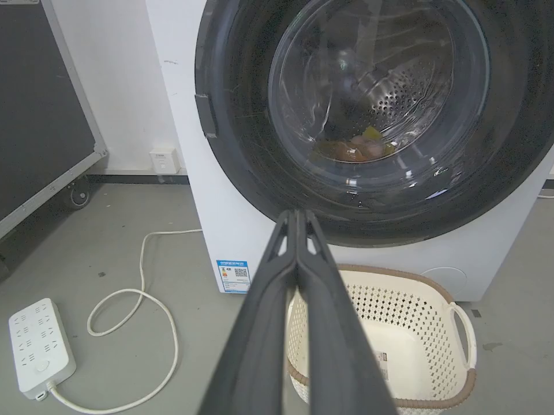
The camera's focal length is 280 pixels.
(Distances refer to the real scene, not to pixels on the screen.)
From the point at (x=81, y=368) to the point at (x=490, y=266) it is 89 centimetres.
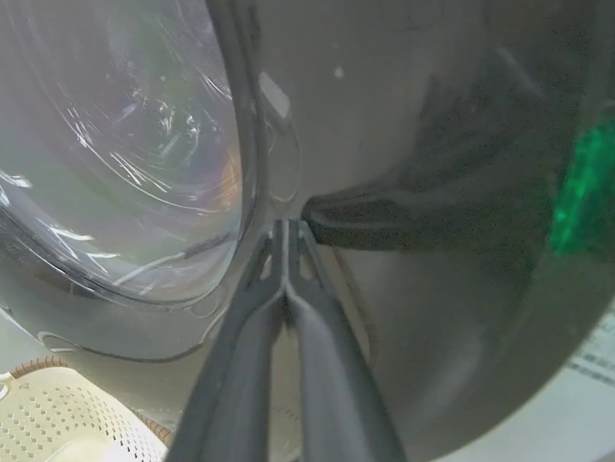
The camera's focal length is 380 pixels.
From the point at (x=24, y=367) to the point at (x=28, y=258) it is 19 centimetres.
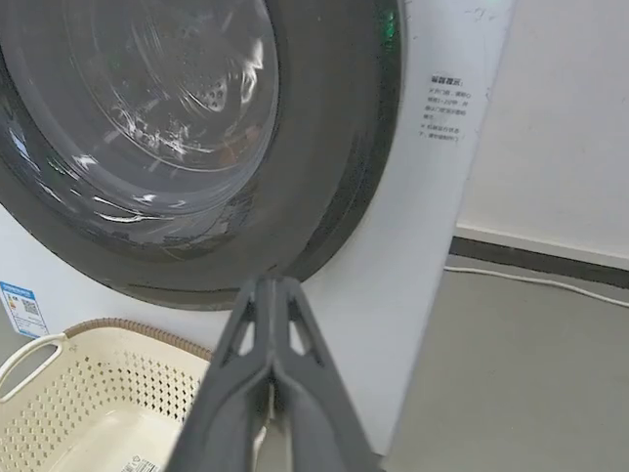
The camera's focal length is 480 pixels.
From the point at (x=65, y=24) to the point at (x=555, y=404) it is 82 centimetres.
